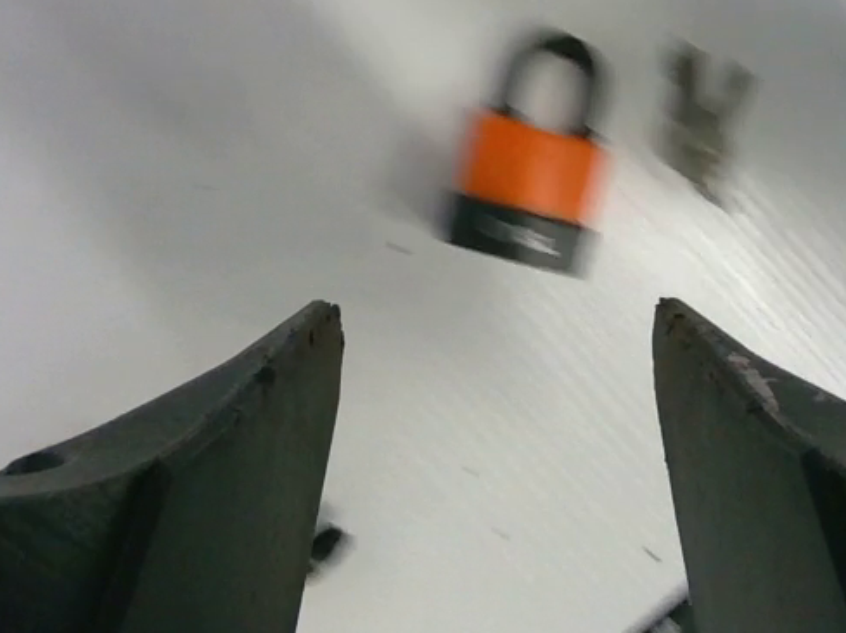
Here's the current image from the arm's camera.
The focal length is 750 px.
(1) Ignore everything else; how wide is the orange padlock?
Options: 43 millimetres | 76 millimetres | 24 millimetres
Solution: 43 millimetres
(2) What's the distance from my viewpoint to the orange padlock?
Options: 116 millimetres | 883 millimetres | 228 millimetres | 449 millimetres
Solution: 228 millimetres
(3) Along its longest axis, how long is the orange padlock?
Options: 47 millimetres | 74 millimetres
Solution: 74 millimetres
